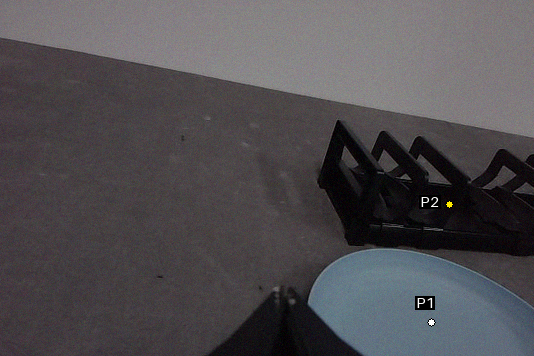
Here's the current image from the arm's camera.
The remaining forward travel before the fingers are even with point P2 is 26.8 centimetres.
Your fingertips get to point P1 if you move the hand 11.5 centimetres to the right, 11.6 centimetres down and 15.8 centimetres forward.
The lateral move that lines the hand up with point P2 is 16.2 centimetres to the right.
